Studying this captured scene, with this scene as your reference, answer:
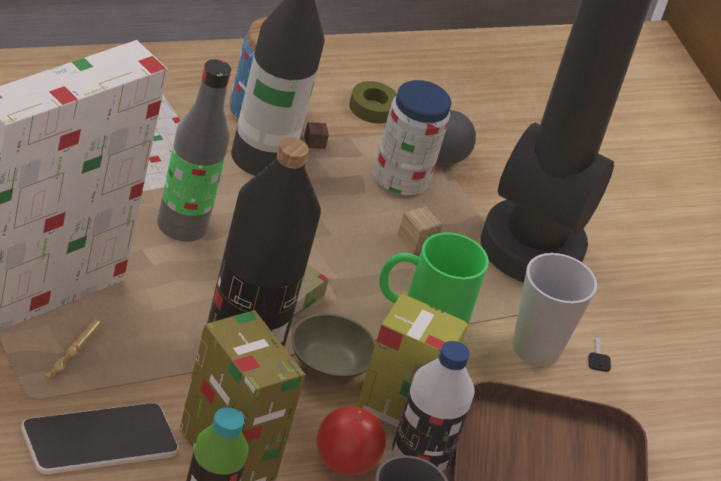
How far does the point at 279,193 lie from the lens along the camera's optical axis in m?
2.59

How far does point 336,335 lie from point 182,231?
222mm

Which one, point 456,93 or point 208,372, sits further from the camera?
point 456,93

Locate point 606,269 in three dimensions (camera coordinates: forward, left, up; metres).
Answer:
(3.035, -0.294, -0.035)

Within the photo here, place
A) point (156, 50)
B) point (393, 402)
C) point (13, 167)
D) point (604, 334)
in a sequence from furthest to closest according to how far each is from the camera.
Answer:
1. point (156, 50)
2. point (604, 334)
3. point (393, 402)
4. point (13, 167)

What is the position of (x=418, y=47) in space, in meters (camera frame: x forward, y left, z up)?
(3.288, -0.075, 0.250)

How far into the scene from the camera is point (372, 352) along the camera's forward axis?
8.891 feet

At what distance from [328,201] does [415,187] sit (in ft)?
0.36

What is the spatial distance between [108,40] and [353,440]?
81.1 cm

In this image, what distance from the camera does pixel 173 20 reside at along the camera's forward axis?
324.5 cm

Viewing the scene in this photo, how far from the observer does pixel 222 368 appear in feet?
8.45

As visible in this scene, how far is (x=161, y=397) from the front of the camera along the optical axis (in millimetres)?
2714

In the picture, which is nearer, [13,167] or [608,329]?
[13,167]

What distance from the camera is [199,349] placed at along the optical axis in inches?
102.60

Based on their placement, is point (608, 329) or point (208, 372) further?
point (608, 329)

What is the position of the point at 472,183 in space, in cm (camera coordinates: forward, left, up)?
(310.2, -13.7, 6.9)

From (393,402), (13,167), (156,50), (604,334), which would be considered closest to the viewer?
(13,167)

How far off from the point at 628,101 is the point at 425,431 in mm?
799

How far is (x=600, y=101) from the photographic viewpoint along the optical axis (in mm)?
2827

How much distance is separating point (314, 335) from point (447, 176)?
1.215 feet

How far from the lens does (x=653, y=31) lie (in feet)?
11.26

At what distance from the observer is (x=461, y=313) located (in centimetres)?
283.5

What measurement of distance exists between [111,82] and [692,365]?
2.574ft
